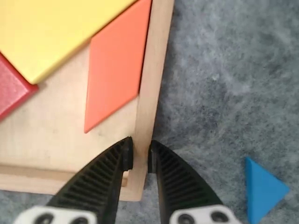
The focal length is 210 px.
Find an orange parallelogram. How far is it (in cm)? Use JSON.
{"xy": [117, 70], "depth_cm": 10.5}
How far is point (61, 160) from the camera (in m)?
0.122
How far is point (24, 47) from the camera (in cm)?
10.1
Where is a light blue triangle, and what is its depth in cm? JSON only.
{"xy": [262, 189], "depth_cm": 13.1}
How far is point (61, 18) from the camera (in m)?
0.099
